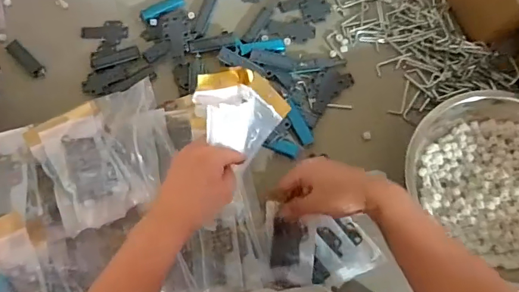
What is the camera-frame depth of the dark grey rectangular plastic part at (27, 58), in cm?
70.1
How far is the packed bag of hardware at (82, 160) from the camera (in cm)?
51.1
